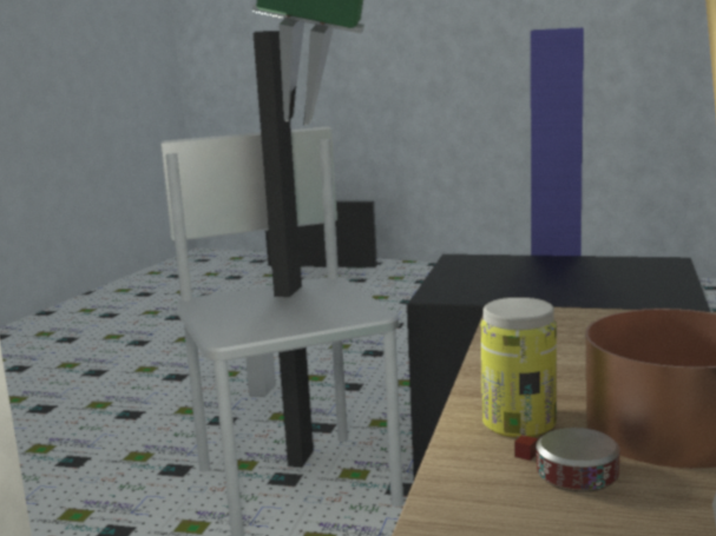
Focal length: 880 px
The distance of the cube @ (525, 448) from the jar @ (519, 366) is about 9.0 centimetres.
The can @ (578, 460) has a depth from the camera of 88.6 centimetres.
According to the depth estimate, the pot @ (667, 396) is 91.2 centimetres from the camera.
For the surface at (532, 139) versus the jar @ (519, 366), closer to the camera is the jar @ (519, 366).
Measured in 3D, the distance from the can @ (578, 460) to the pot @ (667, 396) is 11.9 centimetres.
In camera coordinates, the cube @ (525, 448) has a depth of 96.1 centimetres.
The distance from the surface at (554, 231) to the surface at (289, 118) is 159.7 centimetres.
